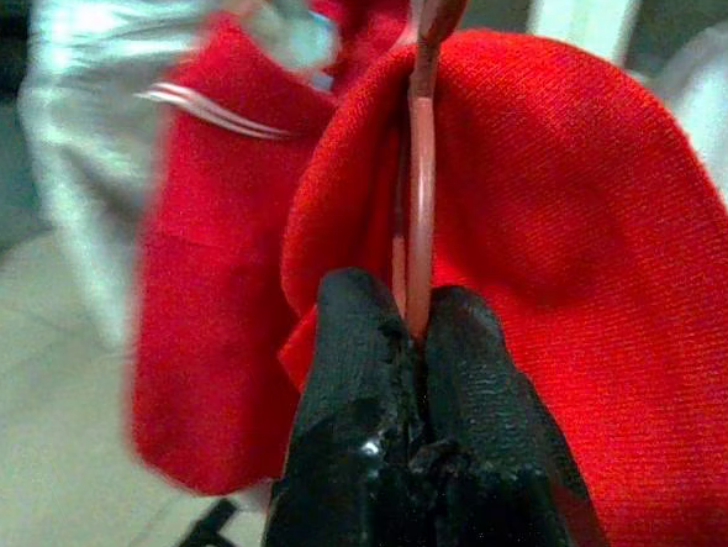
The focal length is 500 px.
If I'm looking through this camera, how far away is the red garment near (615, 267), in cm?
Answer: 9.9 cm, roughly.
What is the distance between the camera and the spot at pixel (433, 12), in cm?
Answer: About 8.5 cm.
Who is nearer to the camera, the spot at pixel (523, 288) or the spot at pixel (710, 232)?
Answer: The spot at pixel (710, 232) is nearer.
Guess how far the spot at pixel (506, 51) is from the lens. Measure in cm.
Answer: Around 9.6 cm.
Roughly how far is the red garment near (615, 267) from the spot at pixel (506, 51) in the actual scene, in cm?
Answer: About 4.8 cm, straight-line.
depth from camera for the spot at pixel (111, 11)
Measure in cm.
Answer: About 32.4 cm.
